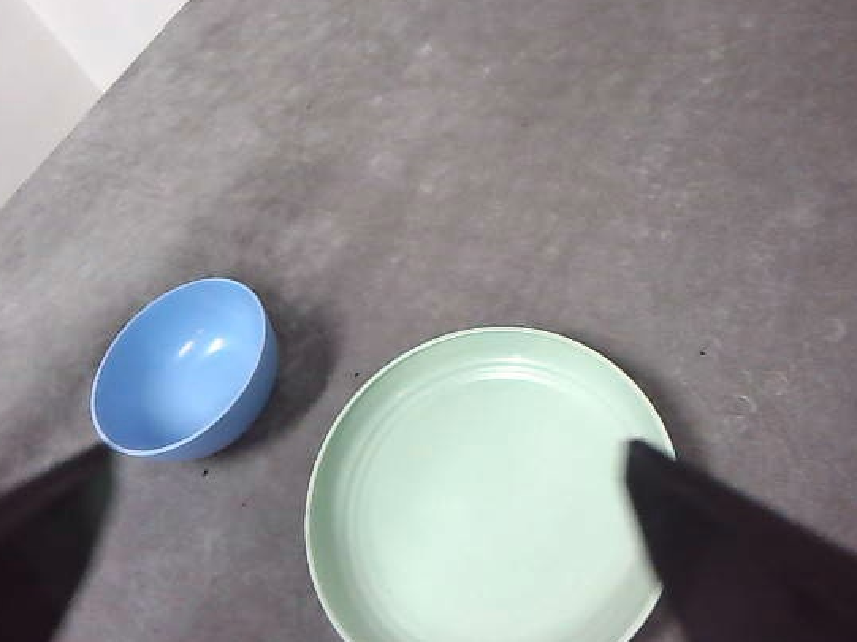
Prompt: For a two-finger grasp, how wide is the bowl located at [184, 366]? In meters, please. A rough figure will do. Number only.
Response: 0.13

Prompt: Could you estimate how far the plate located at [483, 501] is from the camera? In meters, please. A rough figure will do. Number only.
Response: 0.39

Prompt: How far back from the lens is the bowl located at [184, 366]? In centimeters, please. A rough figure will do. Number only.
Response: 53

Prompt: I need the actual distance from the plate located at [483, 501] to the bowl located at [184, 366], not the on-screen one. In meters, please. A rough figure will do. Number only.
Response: 0.25

